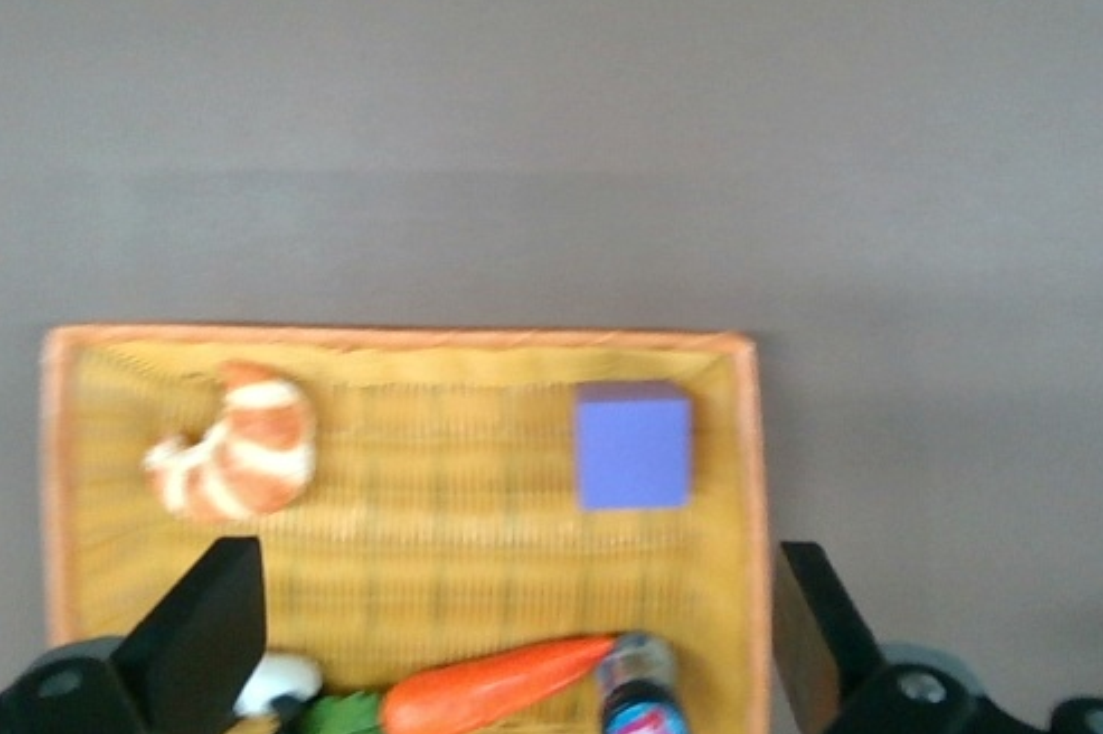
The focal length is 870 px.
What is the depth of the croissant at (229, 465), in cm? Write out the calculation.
Actual size: about 9.9 cm
Edges: (185, 518), (297, 387)
Size in pixels = sqrt((297 - 185)^2 + (518 - 387)^2) = 172 px
Distance from the camera = focal length * actual size / size in pixels = 870 * 9.9 / 172 = 50.1 cm
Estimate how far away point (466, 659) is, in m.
0.542
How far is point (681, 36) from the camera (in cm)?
54.7
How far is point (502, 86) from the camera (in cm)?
54.6
